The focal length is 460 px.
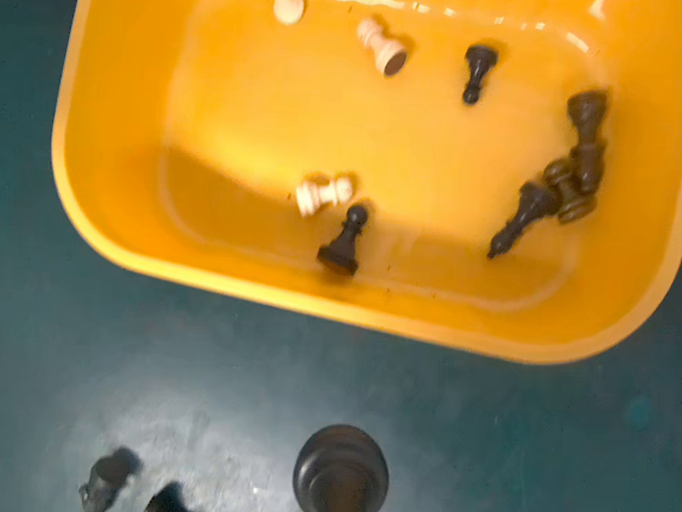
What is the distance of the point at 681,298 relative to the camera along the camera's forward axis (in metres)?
0.230

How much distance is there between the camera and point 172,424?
0.806 feet

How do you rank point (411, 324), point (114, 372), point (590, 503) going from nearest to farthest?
point (411, 324) → point (590, 503) → point (114, 372)

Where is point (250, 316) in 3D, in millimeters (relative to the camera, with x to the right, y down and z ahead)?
(-48, 31, 248)

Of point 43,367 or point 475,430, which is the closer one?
point 475,430

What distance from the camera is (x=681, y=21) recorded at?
0.615 feet

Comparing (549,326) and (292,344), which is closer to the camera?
(549,326)

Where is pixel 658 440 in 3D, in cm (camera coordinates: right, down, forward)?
(15.3, 8.4, 22.4)

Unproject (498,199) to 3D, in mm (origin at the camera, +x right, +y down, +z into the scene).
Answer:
(79, -26, 239)

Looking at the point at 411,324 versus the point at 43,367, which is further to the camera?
the point at 43,367

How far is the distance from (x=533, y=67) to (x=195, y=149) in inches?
7.06

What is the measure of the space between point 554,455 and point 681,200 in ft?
0.407

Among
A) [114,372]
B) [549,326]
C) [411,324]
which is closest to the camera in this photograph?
[411,324]

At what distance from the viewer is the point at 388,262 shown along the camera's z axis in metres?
0.239

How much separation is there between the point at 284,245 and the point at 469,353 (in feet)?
0.356

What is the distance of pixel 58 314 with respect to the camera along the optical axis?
258 millimetres

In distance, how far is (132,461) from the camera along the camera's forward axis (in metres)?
0.246

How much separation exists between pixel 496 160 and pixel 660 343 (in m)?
0.115

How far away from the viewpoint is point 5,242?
265 mm

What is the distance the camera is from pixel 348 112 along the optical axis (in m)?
0.251

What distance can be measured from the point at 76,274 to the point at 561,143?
0.268m

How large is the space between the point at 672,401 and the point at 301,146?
8.61 inches

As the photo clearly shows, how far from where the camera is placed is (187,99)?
9.92 inches
